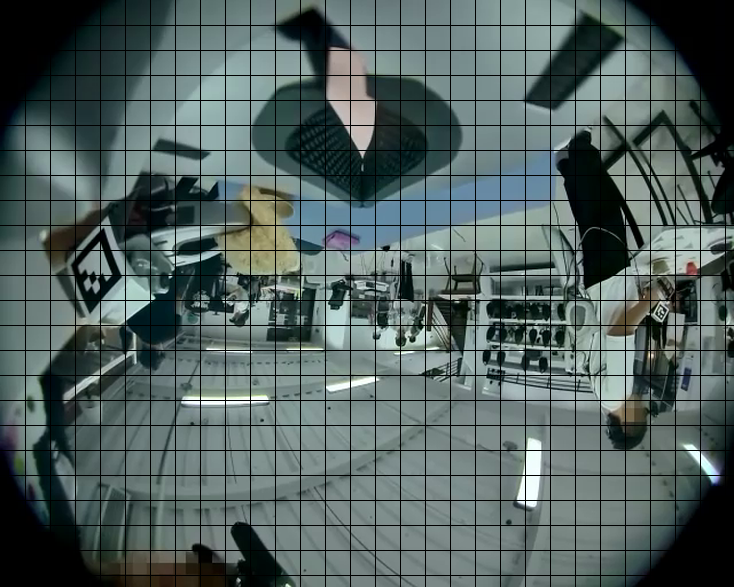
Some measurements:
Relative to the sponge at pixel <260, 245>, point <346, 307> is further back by 4.46 m.
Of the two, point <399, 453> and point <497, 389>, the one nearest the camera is point <399, 453>.
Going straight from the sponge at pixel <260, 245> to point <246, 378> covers 4.05 m.
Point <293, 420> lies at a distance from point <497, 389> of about 4.30 m.
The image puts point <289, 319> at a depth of 4.63 m.
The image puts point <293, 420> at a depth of 2.07 m.
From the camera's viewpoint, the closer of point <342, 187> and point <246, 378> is point <342, 187>.
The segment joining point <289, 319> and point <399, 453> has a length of 4.13 m.
